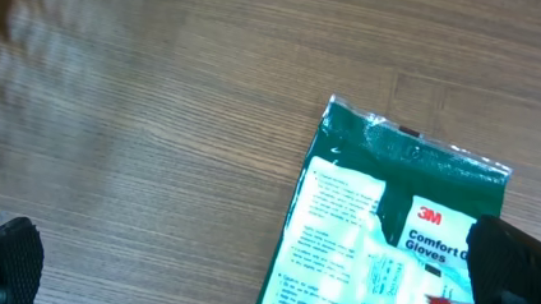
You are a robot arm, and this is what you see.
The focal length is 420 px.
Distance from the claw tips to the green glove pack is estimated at 8 inches.
